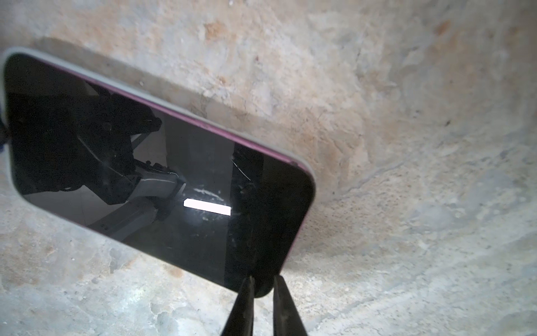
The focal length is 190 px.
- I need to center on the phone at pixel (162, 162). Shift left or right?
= left
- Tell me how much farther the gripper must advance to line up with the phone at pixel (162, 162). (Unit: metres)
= 0.027
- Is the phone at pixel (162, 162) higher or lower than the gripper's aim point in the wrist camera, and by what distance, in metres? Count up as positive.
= 0.053
